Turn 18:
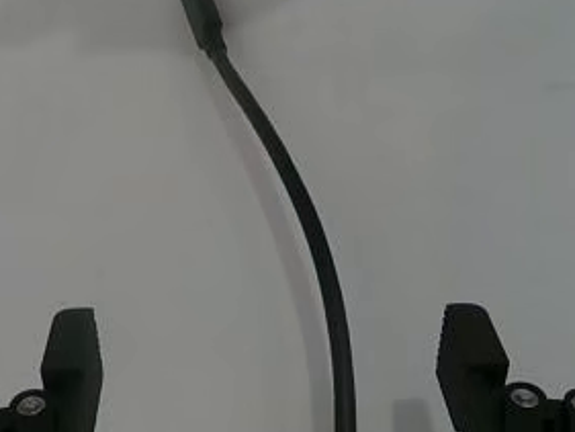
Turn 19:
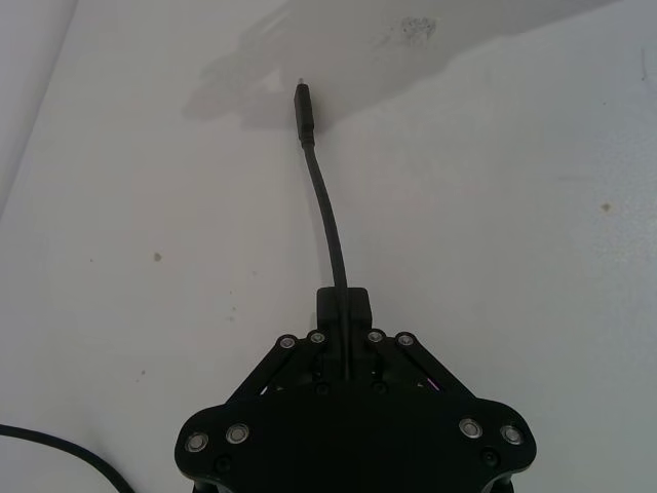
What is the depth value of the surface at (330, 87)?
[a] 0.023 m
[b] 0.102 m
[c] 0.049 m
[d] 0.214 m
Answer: [d]
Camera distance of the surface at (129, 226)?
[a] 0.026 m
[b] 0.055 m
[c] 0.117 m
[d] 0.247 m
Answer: [d]
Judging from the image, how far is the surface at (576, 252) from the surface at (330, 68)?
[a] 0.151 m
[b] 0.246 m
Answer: [a]
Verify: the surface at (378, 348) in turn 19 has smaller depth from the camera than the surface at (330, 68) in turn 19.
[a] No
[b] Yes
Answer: [b]
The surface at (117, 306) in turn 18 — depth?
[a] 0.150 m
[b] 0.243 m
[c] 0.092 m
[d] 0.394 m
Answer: [b]
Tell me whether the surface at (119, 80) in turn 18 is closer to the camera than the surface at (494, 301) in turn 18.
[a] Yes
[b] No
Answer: [b]
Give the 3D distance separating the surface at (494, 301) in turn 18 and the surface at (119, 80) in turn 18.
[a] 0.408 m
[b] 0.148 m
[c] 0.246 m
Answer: [b]
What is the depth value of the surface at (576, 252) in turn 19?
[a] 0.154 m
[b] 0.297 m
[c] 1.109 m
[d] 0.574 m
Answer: [a]
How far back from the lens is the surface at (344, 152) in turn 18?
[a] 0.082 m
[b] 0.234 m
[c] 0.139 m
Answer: [b]
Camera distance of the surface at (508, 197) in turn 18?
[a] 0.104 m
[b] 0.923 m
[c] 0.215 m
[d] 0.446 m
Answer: [c]
